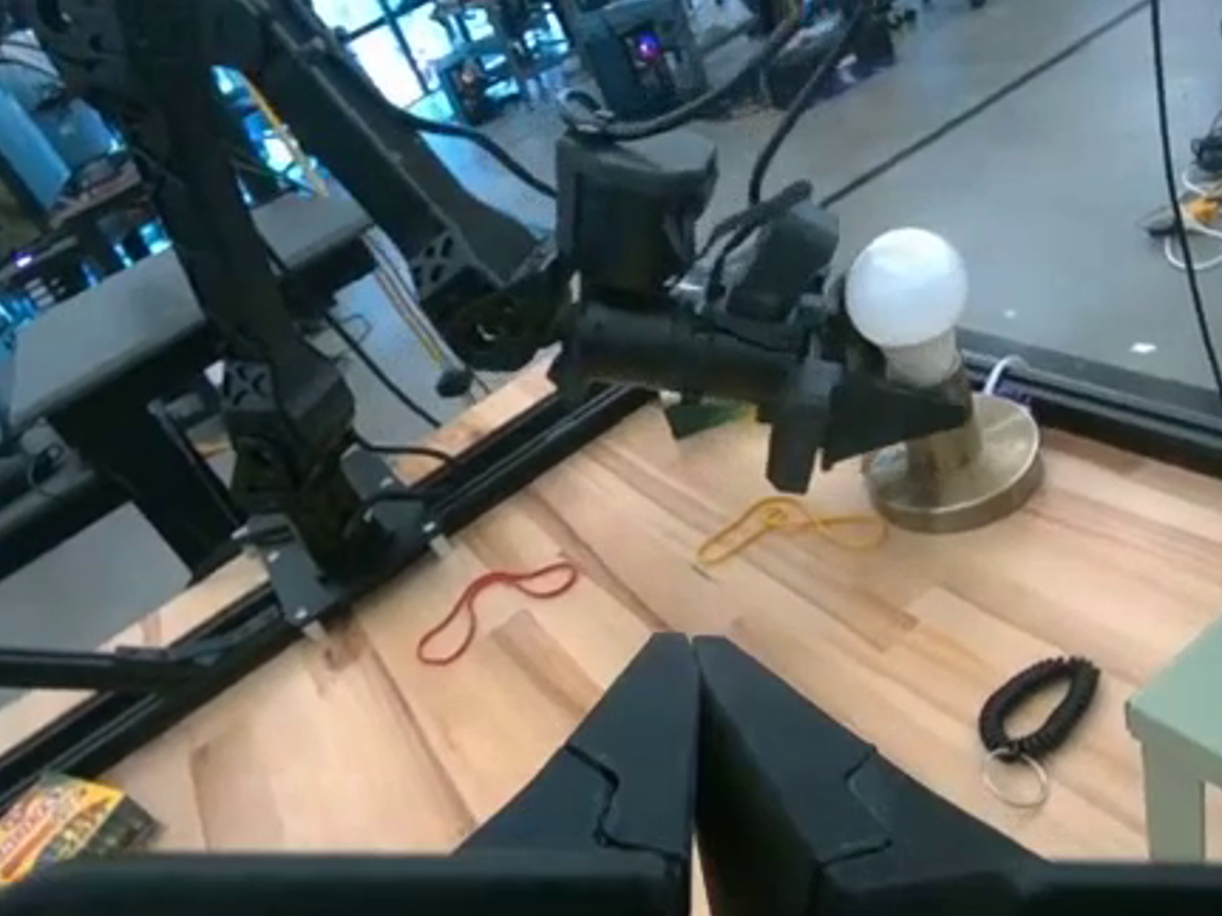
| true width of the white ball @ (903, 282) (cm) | 5.7 |
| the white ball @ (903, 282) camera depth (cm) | 43.9 |
